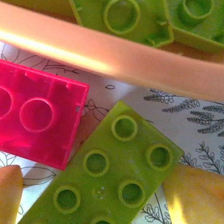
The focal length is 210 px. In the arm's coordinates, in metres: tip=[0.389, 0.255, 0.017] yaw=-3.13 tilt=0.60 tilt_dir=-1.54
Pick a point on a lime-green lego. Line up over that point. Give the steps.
Lime-green lego: pixel (110, 176)
Going straight down, the gripper lands at: (92, 175)
Error right in the image ≈ 0.006 m
Error up in the image ≈ 0.003 m
Image right, in the arm's axes = (cos(yaw), sin(yaw)) = (cos(-3.13), sin(-3.13)) = (-1.000, -0.012)
Image up, in the arm's axes = (-sin(yaw), cos(yaw)) = (0.012, -1.000)
Move = error right * image right + error up * image up = 0.006 * (-1.000, -0.012) + 0.003 * (0.012, -1.000) = (-0.006, -0.003) m
New position = tip + move = (0.389, 0.255) + (-0.006, -0.003) = (0.383, 0.252) m
Distance to move = sqrt((-0.006)^2 + (-0.003)^2) = 0.007 m
Lined up already (within 0.02 m)? 0.007 < 0.02, so yes
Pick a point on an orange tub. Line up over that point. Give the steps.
Orange tub: pixel (78, 47)
Going straight down, the gripper lands at: (92, 175)
Error right in the image ≈ -0.002 m
Error up in the image ≈ 0.034 m
Image right, in the arm's axes = (cos(yaw), sin(yaw)) = (cos(-3.13), sin(-3.13)) = (-1.000, -0.012)
Image up, in the arm's axes = (-sin(yaw), cos(yaw)) = (0.012, -1.000)
Move = error right * image right + error up * image up = -0.002 * (-1.000, -0.012) + 0.034 * (0.012, -1.000) = (0.002, -0.034) m
New position = tip + move = (0.389, 0.255) + (0.002, -0.034) = (0.391, 0.221) m
Distance to move = sqrt(0.002^2 + (-0.034)^2) = 0.034 m
Lined up already (within 0.02 m)? 0.034 >= 0.02, so no
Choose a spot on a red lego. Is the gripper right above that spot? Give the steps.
Red lego: pixel (14, 108)
Going straight down, the gripper lands at: (92, 175)
Error right in the image ≈ -0.029 m
Error up in the image ≈ 0.028 m
Image right, in the arm's axes = (cos(yaw), sin(yaw)) = (cos(-3.13), sin(-3.13)) = (-1.000, -0.012)
Image up, in the arm's axes = (-sin(yaw), cos(yaw)) = (0.012, -1.000)
Move = error right * image right + error up * image up = -0.029 * (-1.000, -0.012) + 0.028 * (0.012, -1.000) = (0.029, -0.028) m
New position = tip + move = (0.389, 0.255) + (0.029, -0.028) = (0.418, 0.227) m
Distance to move = sqrt(0.029^2 + (-0.028)^2) = 0.040 m
Lined up (within 0.02 m)? 0.040 >= 0.02, so no
